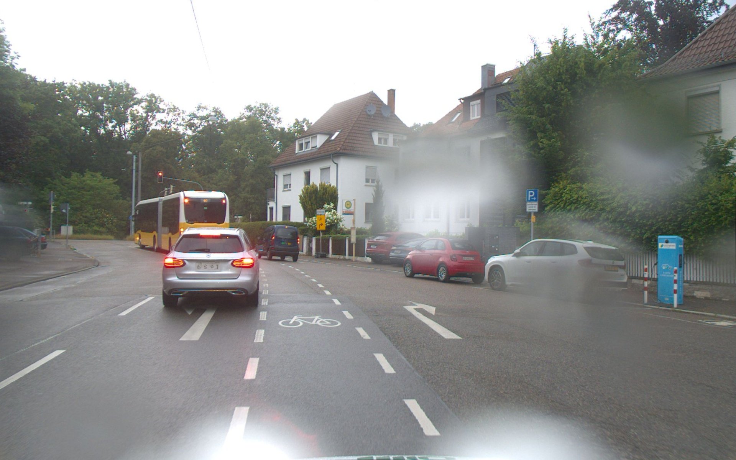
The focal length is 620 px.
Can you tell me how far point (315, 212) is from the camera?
42207mm

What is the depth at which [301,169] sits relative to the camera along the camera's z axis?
55.2 m

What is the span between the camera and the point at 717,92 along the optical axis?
73.9ft

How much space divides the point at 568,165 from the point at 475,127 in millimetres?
13043

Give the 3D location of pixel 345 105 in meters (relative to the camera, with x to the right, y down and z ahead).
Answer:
(-2.67, -10.53, 56.84)

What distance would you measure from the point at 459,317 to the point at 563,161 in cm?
1530

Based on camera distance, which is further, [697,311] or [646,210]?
[646,210]

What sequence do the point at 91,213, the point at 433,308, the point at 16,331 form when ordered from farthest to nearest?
the point at 91,213 → the point at 433,308 → the point at 16,331

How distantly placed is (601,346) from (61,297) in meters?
10.7

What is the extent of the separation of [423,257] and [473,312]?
38.9 feet

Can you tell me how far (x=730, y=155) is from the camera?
1868 centimetres

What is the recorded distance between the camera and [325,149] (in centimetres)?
5105

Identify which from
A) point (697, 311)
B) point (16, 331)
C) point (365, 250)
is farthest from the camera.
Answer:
point (365, 250)

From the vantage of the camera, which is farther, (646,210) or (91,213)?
(91,213)

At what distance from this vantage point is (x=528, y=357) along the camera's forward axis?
7.15 metres

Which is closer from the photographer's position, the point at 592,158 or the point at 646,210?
the point at 646,210

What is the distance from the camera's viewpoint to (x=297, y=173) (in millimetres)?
55781

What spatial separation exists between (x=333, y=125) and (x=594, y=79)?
33684mm

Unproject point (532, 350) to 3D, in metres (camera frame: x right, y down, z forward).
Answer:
(1.96, 1.47, 7.65)

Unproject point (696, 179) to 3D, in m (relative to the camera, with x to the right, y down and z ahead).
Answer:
(9.53, -1.32, 18.27)

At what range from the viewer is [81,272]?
21277mm

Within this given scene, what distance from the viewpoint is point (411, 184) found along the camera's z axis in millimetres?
42097

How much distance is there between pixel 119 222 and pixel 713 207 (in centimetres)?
7450
